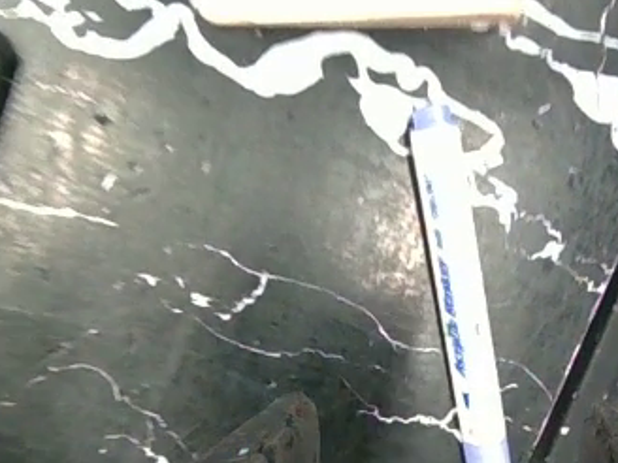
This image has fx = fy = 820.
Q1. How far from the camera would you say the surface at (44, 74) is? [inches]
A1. Approx. 8.3 inches

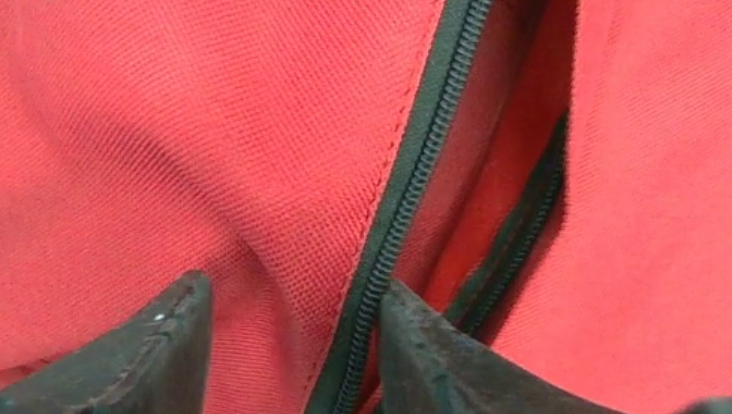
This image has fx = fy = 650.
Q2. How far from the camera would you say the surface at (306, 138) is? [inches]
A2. Approx. 4.9 inches

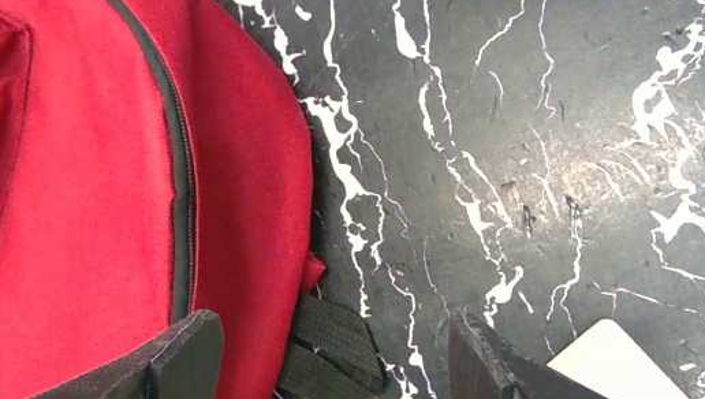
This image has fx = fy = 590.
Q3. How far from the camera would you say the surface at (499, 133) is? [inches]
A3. Approx. 11.5 inches

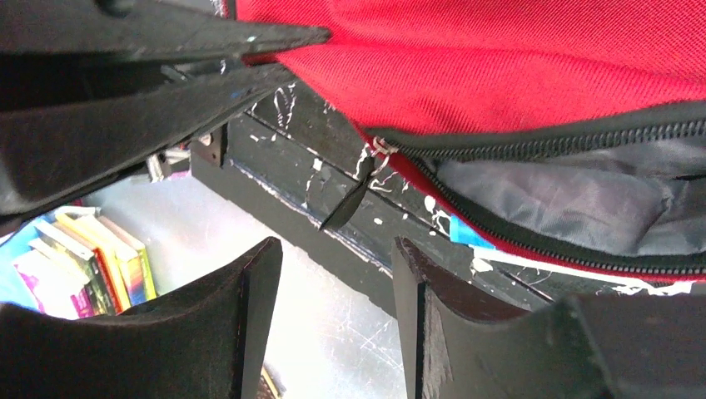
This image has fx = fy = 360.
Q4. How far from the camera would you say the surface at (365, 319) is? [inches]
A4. Approx. 15.4 inches

